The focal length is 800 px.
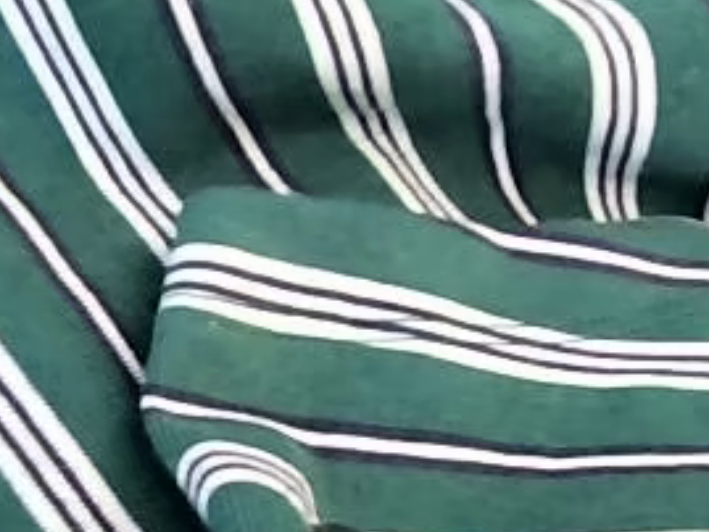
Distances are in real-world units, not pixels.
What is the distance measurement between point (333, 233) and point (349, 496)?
4.0cm

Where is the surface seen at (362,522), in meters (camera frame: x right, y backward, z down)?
(0.001, -0.099, 0.033)

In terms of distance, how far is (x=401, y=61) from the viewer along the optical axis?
14.7 centimetres

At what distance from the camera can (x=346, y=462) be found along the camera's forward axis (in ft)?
0.339

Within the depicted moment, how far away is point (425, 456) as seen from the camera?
0.354ft

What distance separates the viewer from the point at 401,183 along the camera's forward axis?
14.0 centimetres

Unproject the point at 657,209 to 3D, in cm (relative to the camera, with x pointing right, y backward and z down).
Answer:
(6.0, -16.9, -1.0)

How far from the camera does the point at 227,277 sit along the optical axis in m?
0.112

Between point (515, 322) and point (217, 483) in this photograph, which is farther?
point (515, 322)

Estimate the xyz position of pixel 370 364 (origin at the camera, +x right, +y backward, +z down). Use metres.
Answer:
(0.002, -0.113, 0.014)

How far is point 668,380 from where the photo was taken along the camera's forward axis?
0.120 m

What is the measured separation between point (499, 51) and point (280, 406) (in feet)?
0.277

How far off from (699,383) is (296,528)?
66mm

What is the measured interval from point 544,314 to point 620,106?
55 mm

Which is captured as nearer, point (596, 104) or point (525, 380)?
point (525, 380)

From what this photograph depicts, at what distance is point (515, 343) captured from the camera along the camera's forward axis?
122 mm

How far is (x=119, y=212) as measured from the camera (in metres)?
0.120

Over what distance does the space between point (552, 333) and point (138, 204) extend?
6.5 cm

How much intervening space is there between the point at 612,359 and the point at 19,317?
0.281ft

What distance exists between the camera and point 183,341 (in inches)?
4.14

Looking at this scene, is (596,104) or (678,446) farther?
(596,104)
